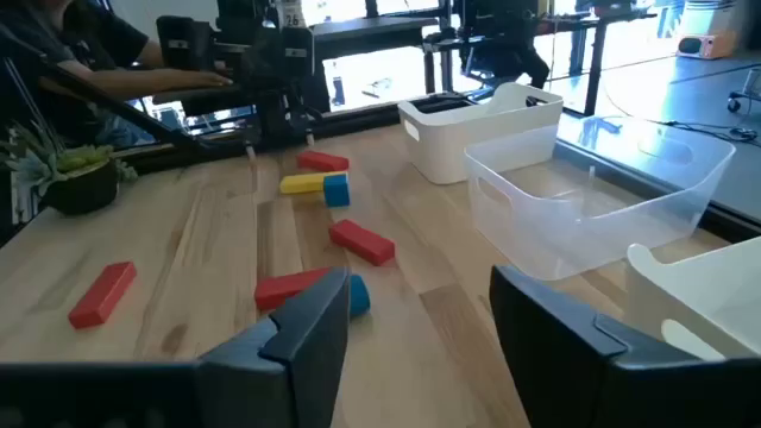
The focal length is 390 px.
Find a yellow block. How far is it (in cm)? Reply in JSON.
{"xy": [304, 183], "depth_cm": 51.6}
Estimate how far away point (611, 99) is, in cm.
346.3
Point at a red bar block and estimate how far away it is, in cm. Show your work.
Location: (90, 313)
Endpoints: (78, 328), (130, 262)
Size in pixels = sqrt((130 - 78)**2 + (328 - 262)**2) = 84 px
Physical size ~ 7.7 cm
Depth = focal length * physical size / size in pixels = 390 * 7.7 / 84 = 35.8 cm
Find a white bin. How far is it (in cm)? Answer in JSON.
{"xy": [442, 132], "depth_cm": 45.6}
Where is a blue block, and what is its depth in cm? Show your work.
Location: (337, 182)
Endpoints: (334, 176), (338, 205)
Size in pixels = sqrt((338 - 334)**2 + (205 - 176)**2) = 29 px
Physical size ~ 3.7 cm
Depth = focal length * physical size / size in pixels = 390 * 3.7 / 29 = 49.8 cm
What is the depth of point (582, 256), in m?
0.31
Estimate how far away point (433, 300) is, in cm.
31.8
